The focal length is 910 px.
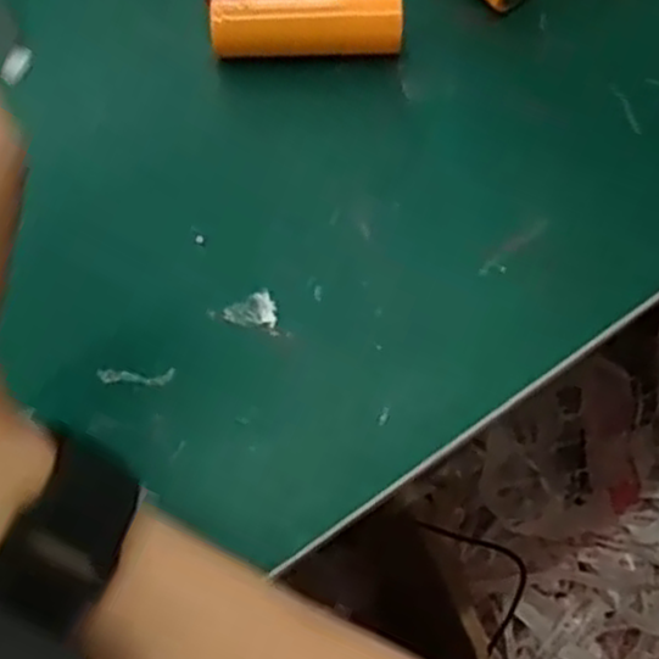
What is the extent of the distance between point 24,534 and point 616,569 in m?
0.727

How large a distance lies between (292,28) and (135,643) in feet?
0.751

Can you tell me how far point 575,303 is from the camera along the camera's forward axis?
0.329 metres

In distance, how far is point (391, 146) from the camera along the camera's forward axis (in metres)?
0.351

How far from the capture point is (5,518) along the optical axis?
0.668 ft

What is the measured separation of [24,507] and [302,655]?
0.271 ft

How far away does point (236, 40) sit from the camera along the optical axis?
1.139ft

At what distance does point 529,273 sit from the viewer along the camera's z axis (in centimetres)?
33.3

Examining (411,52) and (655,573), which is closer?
(411,52)

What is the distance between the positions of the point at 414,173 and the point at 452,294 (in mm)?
50

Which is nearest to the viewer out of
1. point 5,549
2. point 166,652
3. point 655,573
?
point 5,549

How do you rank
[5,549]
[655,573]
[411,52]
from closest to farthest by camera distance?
[5,549] → [411,52] → [655,573]

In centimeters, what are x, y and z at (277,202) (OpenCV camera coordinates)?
(-1.9, -4.7, 34.3)

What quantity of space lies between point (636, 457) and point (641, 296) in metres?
0.551

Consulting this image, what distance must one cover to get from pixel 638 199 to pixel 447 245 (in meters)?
0.075

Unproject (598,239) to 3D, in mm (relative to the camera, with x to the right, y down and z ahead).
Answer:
(100, -33, 338)

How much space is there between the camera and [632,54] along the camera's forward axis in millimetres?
363

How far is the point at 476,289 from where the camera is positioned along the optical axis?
331 mm

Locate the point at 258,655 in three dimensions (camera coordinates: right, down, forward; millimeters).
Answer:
(-18, 85, 231)

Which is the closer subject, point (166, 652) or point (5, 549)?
point (5, 549)

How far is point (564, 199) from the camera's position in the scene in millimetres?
344

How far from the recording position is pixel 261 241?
33.8cm
